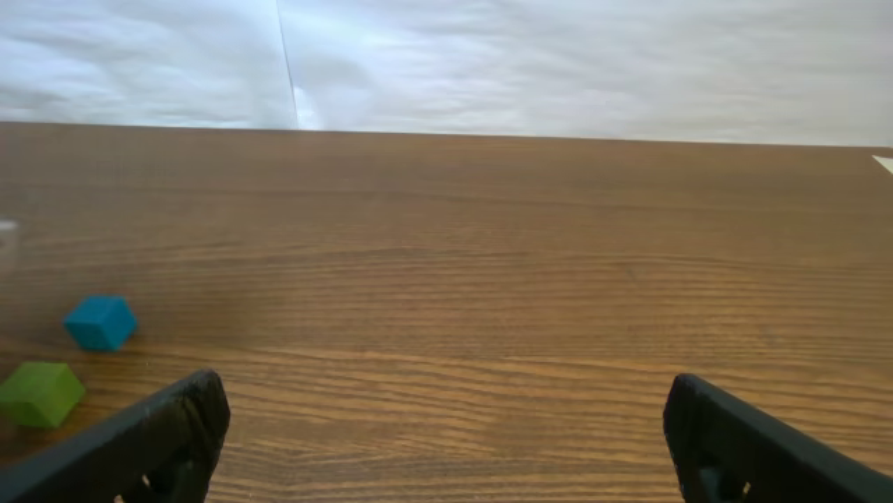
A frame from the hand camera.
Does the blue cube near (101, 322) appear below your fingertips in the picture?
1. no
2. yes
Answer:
1. no
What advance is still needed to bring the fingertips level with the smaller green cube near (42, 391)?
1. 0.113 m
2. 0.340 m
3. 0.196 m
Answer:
1. 0.113 m
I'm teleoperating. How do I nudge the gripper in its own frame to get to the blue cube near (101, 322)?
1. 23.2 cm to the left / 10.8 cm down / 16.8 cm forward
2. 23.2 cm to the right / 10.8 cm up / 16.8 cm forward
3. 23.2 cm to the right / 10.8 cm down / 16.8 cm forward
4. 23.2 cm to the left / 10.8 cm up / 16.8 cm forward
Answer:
1. 23.2 cm to the left / 10.8 cm down / 16.8 cm forward
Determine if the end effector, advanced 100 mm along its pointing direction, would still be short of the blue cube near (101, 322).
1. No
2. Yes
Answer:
2. Yes
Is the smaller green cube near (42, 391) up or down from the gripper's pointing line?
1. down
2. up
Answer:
1. down
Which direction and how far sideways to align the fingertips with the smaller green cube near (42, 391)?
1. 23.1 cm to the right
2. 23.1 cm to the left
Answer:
2. 23.1 cm to the left
